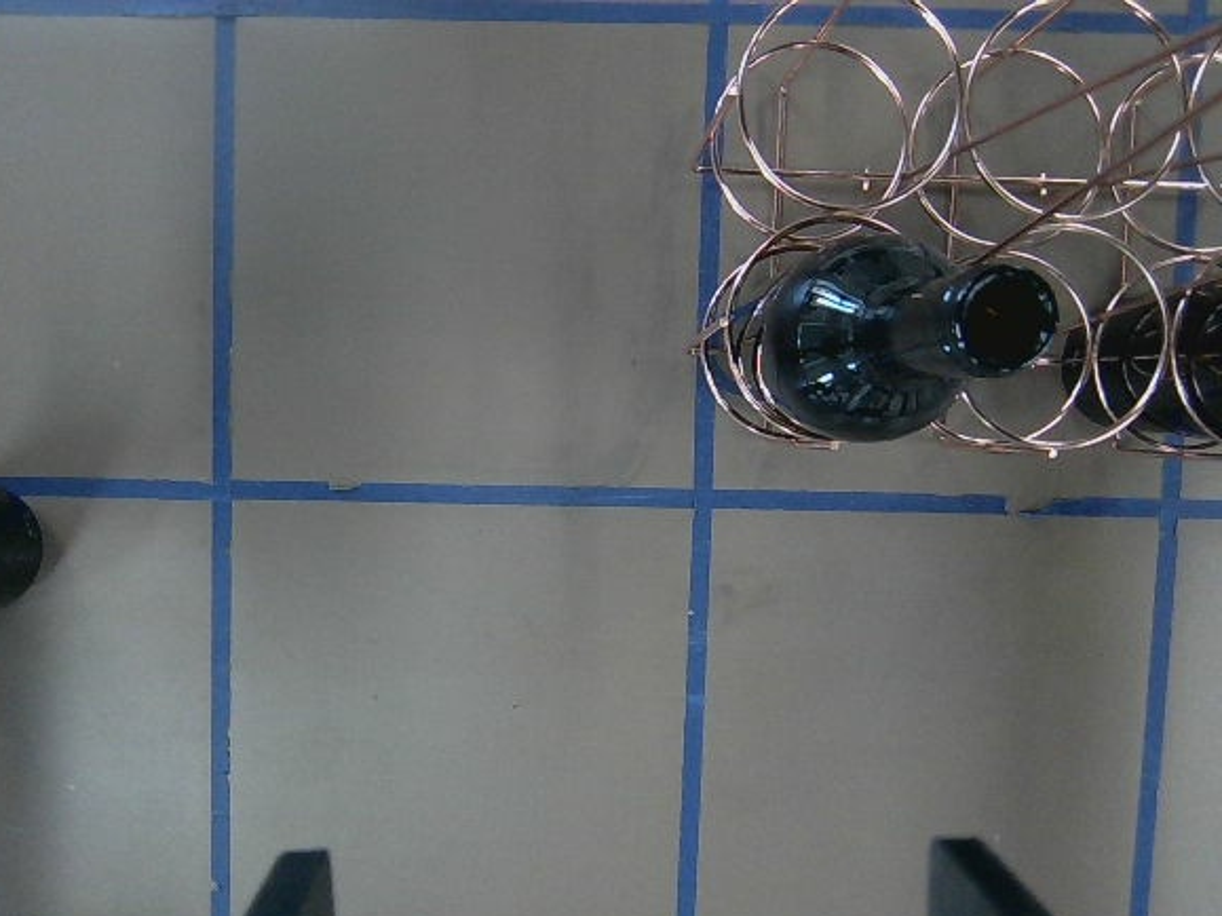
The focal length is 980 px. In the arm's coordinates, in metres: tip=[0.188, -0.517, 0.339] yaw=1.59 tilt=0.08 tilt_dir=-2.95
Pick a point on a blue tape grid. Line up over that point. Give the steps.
Blue tape grid: at (224, 490)
Where the gripper would land: (586, 607)
Error right in the picture ≈ -0.184 m
Error up in the picture ≈ 0.064 m
Picture right, in the arm's axes = (cos(yaw), sin(yaw)) = (cos(1.59), sin(1.59)) = (-0.019, 1.000)
Picture up, in the arm's axes = (-sin(yaw), cos(yaw)) = (-1.000, -0.019)
Move = error right × picture right + error up × picture up = -0.184 × (-0.019, 1.000) + 0.064 × (-1.000, -0.019) = (-0.061, -0.185) m
Target = tip + move = (0.188, -0.517) + (-0.061, -0.185) = (0.127, -0.702) m
Length of the move = √((-0.061)² + (-0.185)²) = 0.195 m
Lined up already (within 0.02 m)? 0.195 ≥ 0.02, so no
